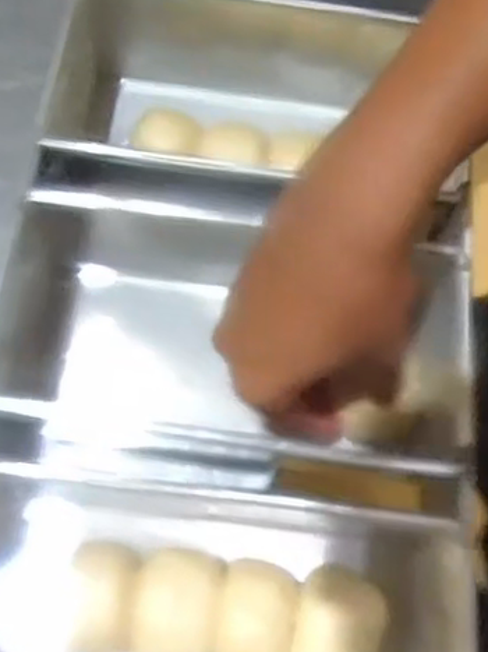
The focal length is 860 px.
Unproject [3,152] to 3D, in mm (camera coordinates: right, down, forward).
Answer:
(-147, -105, 511)

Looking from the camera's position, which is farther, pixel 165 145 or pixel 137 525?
pixel 165 145

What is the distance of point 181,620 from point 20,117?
0.30 metres

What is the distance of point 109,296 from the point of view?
0.47 metres

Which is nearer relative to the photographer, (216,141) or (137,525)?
(137,525)

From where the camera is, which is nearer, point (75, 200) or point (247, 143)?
point (75, 200)

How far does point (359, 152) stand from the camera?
31.5 cm

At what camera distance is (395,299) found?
327mm

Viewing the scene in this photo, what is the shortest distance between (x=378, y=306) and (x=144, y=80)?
249mm

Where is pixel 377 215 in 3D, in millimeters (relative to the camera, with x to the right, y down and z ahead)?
(48, -40, 311)

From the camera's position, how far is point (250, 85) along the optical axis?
1.683 feet

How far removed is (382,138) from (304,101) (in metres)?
0.21

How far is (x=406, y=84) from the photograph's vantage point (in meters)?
0.31

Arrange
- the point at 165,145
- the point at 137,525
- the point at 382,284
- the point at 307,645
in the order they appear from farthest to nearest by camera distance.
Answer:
the point at 165,145 > the point at 137,525 > the point at 307,645 > the point at 382,284

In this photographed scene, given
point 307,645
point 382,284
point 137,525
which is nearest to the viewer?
point 382,284

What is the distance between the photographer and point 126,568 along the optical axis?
0.42m

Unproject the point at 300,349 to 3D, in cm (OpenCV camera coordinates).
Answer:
(2.2, 0.9, 34.4)

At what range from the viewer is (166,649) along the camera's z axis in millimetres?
397

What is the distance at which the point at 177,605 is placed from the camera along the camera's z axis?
15.99 inches

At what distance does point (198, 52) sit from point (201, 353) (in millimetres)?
184

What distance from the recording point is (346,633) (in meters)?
0.39

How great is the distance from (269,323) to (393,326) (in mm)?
49

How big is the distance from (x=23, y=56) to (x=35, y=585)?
1.033 ft
